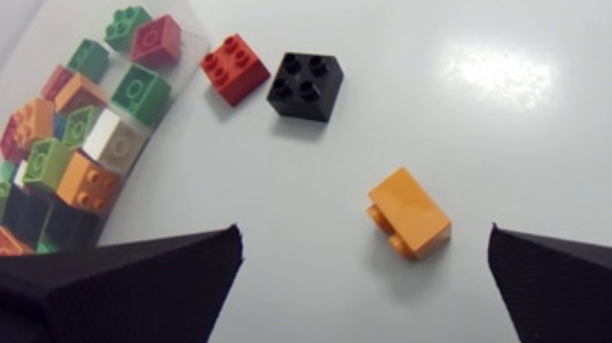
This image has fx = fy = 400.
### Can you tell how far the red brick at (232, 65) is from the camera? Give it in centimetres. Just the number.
22.4

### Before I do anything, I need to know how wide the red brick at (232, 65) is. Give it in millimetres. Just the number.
32

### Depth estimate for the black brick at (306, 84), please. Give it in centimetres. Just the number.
20.5

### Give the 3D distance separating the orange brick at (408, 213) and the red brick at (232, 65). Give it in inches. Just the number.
5.5

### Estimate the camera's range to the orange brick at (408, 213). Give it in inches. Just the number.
6.1

